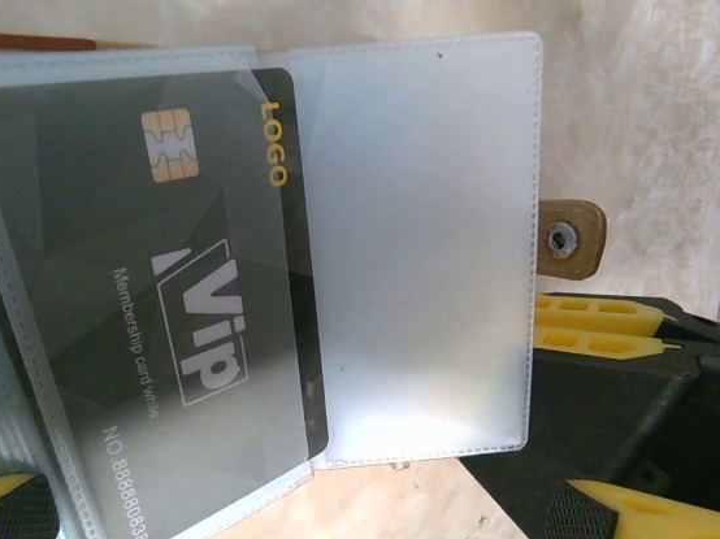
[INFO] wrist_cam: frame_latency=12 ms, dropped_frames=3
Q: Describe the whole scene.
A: A card holder lies open on a pale, mottled surface, with a dark grey VIP card in one clear sleeve and a cloudy, empty-looking sleeve beside it. A brown strap with a metal snap sticks out on the right. Black and yellow parts, probably belonging to the gripper, show along the right side and in the bottom corners.
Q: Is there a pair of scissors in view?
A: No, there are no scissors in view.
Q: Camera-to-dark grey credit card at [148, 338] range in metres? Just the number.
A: 0.088
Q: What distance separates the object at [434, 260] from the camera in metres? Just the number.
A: 0.113
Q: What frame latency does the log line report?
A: 12 ms
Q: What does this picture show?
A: It shows an open card holder with clear plastic sleeves, one of them holding a dark grey membership card.
